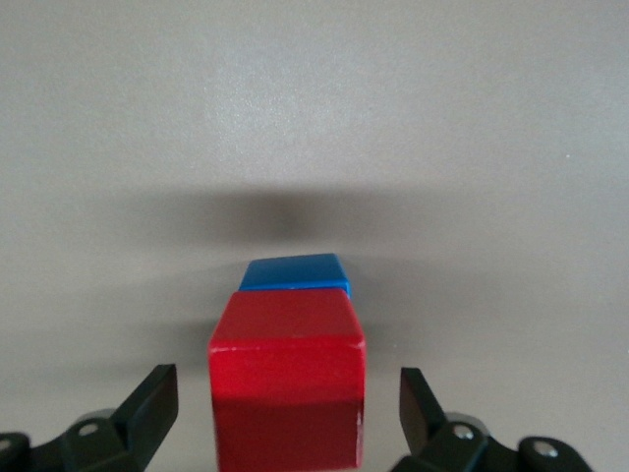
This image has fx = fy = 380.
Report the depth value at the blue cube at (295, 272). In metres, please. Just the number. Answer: 0.184
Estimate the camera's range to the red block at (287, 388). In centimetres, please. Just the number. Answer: 11.9
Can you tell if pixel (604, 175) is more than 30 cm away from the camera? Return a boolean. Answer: False
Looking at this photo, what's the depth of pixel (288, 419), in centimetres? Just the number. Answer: 12.1
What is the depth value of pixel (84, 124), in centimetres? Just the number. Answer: 19.1
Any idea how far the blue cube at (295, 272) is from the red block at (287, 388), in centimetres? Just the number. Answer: 7.2
